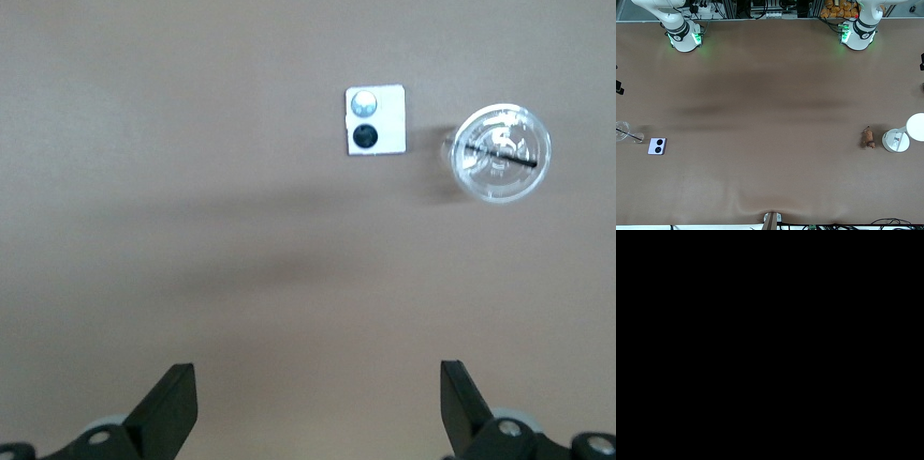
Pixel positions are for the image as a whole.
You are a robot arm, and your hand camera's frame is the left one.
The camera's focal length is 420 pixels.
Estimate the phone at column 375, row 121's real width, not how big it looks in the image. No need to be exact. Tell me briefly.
The phone at column 375, row 121 is approximately 0.08 m in width.

